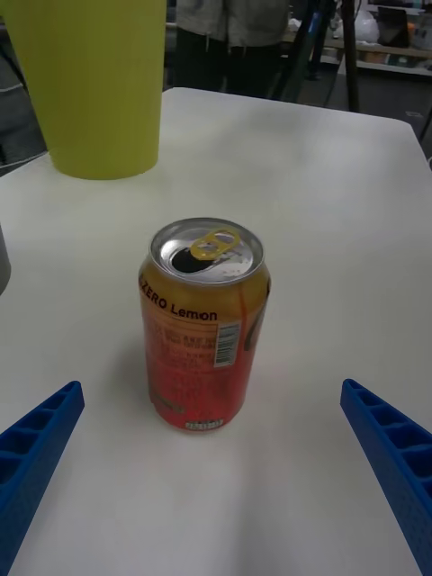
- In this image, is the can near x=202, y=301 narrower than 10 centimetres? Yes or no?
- Yes.
